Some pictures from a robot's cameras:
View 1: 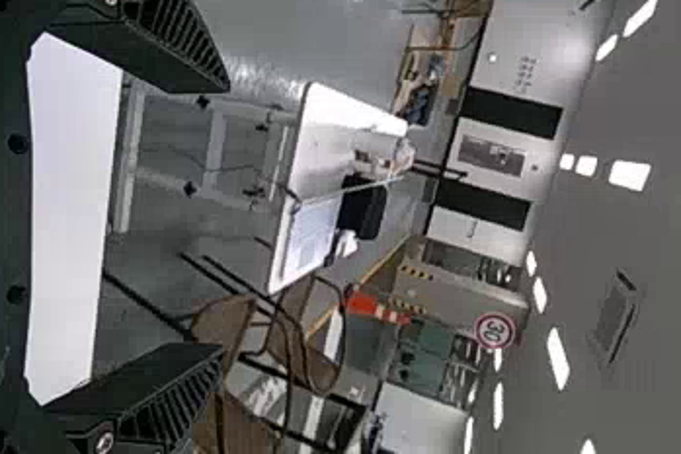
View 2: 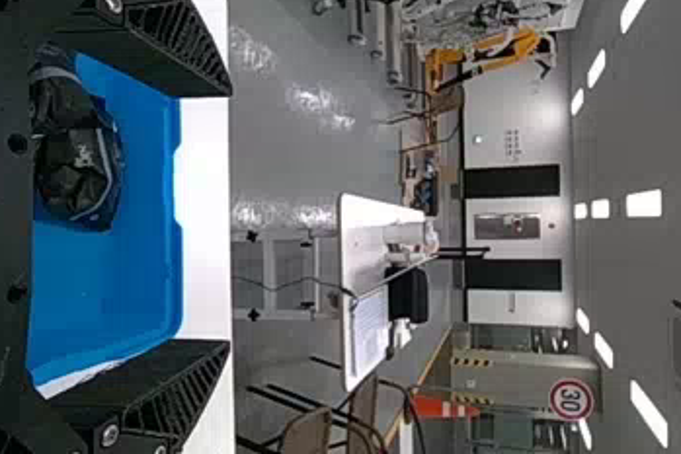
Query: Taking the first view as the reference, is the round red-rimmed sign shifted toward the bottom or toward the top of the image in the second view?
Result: Toward the bottom.
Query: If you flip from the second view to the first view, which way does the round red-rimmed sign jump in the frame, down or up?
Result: Up.
